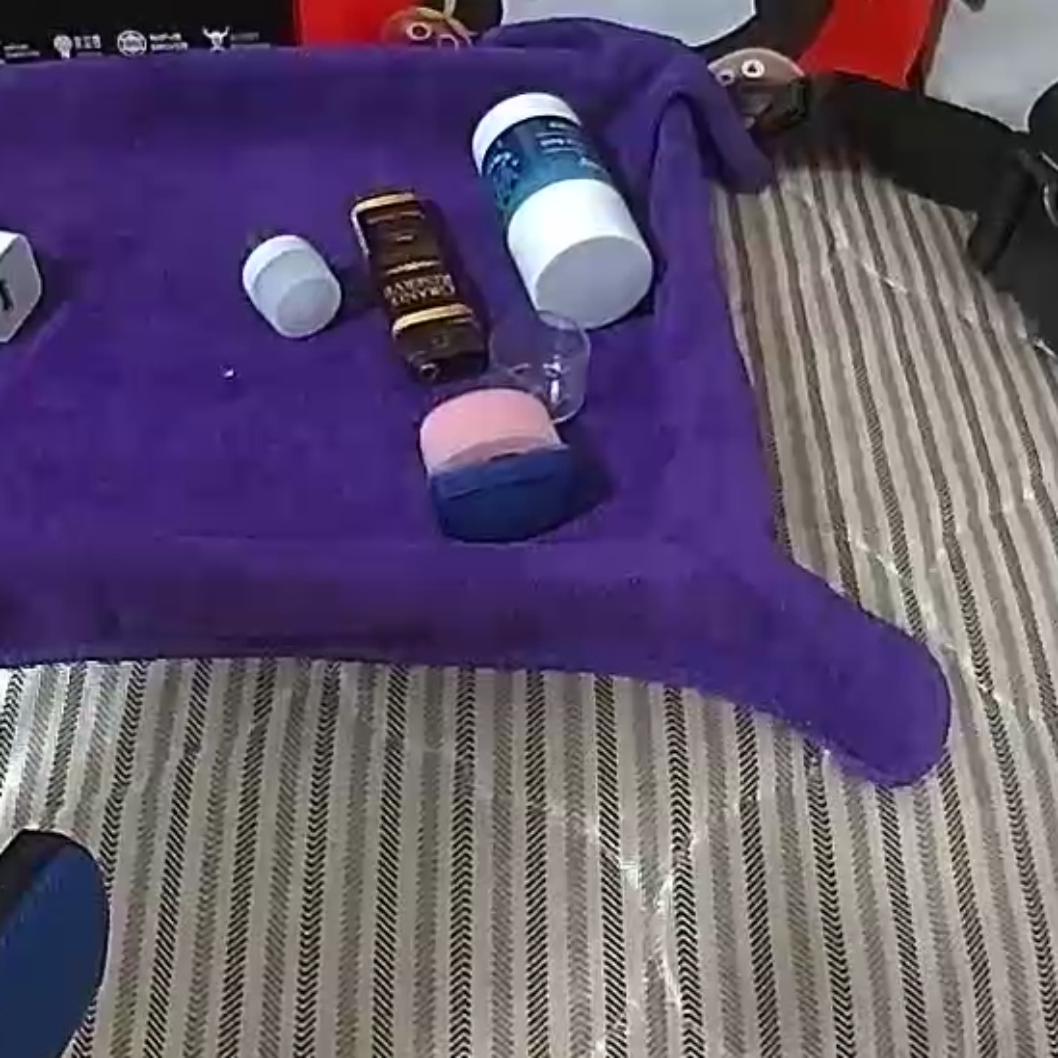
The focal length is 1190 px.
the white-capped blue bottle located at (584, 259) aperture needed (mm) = 34
